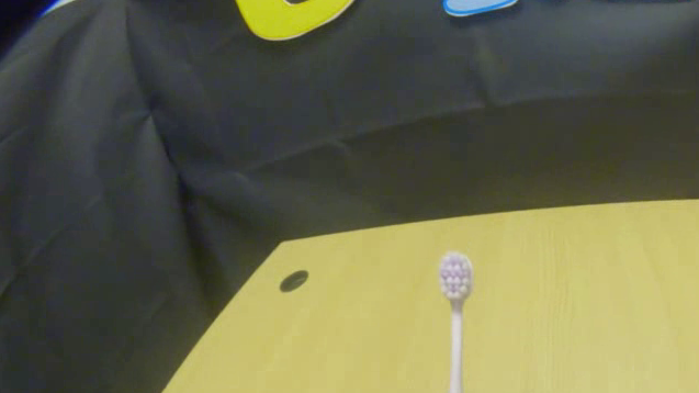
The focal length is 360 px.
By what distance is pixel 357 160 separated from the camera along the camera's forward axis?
64.6cm

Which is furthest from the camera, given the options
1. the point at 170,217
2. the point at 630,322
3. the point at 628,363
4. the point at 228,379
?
the point at 170,217

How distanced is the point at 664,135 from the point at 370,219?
53.3 cm

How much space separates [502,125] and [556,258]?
0.24 metres

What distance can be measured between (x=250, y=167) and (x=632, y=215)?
712 millimetres

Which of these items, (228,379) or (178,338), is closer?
(228,379)

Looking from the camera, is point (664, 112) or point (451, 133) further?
point (451, 133)

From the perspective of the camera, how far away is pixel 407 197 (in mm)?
633

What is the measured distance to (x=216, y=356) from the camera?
0.46m

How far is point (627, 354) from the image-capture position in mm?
196

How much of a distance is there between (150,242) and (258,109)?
0.51 metres

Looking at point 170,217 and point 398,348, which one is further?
point 170,217

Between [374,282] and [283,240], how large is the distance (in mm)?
429

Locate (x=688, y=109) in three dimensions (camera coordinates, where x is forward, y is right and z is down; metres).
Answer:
(0.327, 0.423, -0.191)

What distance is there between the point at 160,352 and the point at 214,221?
17.91 inches

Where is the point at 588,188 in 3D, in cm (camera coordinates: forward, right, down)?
(46.3, 34.8, -3.8)

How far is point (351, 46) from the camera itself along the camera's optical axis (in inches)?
21.47

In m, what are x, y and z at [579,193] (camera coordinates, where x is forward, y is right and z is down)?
(0.475, 0.340, -0.027)

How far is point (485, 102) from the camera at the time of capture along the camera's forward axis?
0.49m

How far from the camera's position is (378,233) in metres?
0.63

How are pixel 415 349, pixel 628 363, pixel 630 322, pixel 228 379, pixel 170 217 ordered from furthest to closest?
pixel 170 217, pixel 228 379, pixel 415 349, pixel 630 322, pixel 628 363

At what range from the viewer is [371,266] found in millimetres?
514

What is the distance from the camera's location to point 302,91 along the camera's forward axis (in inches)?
24.74
